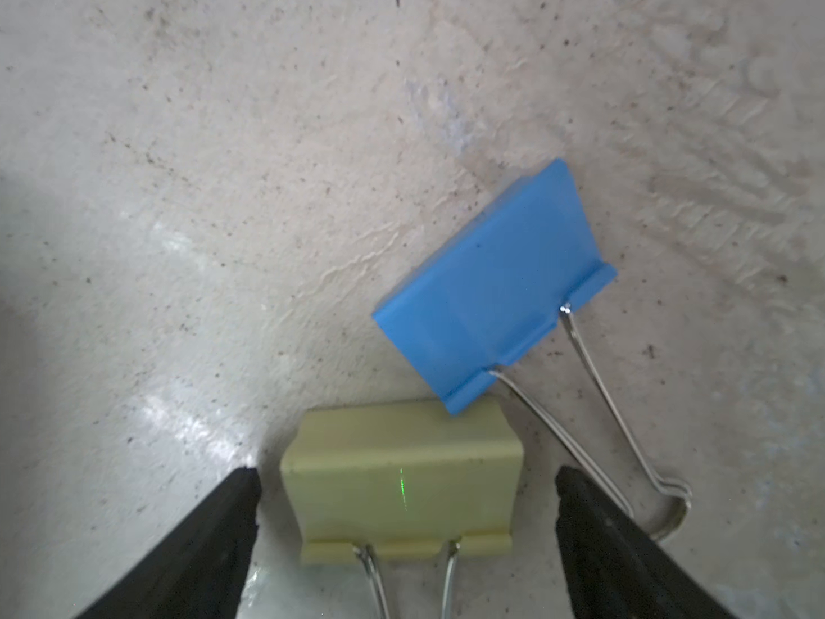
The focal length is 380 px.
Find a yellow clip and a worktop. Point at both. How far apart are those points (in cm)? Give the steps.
Yellow clip: at (371, 452), depth ≈ 8.4 cm
Worktop: at (167, 178), depth ≈ 10.1 cm
Difference in the image plane ≈ 8.3 cm
Depth difference = 10.1 − 8.4 = 1.7 cm
Straight-line distance = √(difference in the image plane² + depth difference²) = √(8.3² + 1.7²) = 8.5 cm
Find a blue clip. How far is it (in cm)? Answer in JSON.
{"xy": [494, 289], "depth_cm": 8.6}
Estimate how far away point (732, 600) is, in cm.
10.6
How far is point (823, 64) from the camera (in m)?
0.107
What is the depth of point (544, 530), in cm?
10.5
